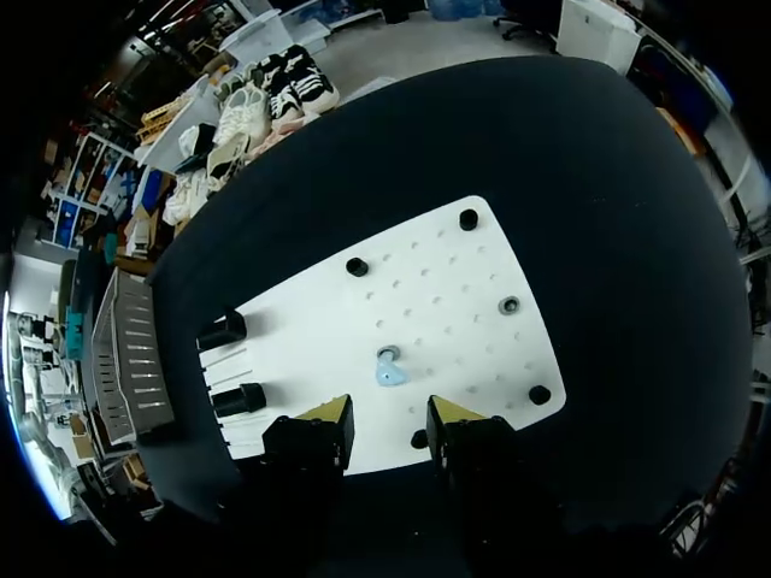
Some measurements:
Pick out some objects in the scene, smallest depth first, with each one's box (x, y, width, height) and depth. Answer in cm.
1. light blue plastic piece: [376, 349, 32, 38]; 12.8 cm
2. white perforated board: [200, 196, 366, 277]; 15.8 cm
3. white sneaker: [206, 132, 43, 59]; 47.2 cm
4. white sneaker: [241, 87, 30, 59]; 53.1 cm

